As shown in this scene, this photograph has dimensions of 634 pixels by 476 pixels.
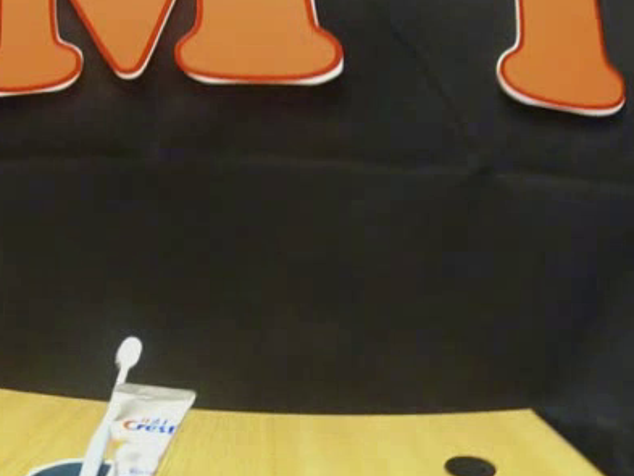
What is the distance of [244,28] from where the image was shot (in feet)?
1.55

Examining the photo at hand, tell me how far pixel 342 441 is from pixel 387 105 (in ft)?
1.20

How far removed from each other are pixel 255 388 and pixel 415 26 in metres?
0.45

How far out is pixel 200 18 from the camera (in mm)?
467

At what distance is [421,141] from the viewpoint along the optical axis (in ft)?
1.66

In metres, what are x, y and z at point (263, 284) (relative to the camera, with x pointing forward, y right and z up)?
(0.527, -0.052, -0.052)

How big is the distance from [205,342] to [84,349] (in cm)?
13.7

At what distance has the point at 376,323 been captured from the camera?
21.30 inches

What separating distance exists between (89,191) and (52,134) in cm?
7.8

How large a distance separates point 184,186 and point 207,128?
0.07 meters

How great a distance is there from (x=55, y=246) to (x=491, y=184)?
17.77 inches

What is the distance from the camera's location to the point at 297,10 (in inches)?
18.52

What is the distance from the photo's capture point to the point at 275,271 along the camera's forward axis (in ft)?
1.72

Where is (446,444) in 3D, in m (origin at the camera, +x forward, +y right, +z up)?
(0.498, 0.146, -0.223)

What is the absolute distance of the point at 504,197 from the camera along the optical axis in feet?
1.71

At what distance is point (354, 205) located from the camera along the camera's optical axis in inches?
20.31

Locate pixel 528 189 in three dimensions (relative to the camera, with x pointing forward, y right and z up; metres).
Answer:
(0.520, 0.222, 0.061)

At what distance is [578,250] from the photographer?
21.08 inches
